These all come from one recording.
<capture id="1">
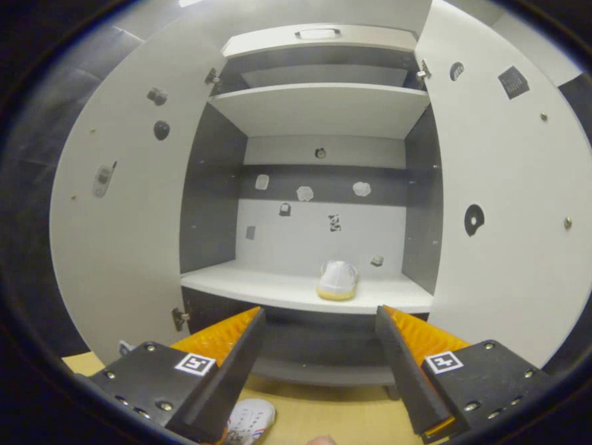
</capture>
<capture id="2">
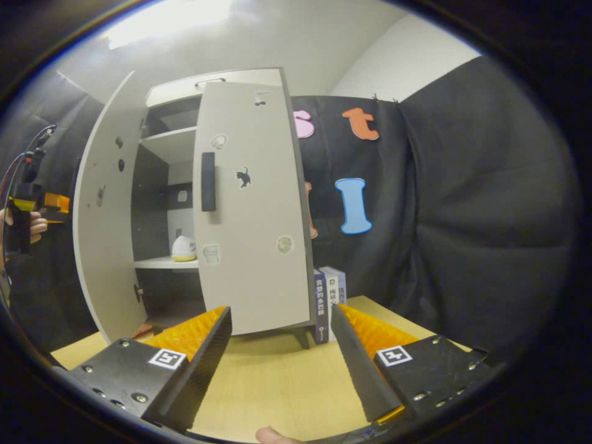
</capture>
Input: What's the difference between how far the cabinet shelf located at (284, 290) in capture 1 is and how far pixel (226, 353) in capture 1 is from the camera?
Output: ~29 cm.
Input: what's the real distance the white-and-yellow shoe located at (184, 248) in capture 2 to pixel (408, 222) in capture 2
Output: ~108 cm.
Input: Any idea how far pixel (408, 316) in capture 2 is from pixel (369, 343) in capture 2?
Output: ~128 cm.
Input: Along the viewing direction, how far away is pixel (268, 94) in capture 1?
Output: ~38 cm.
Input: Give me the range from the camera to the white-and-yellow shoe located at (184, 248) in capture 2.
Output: ~47 cm.
